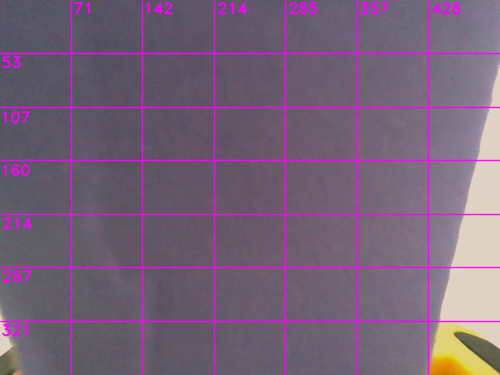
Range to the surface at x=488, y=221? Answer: 11.8 inches or so.
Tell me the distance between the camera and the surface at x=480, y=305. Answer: I'd estimate 13.9 inches.
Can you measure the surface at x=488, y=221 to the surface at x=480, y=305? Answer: My estimate is 4.7 inches.
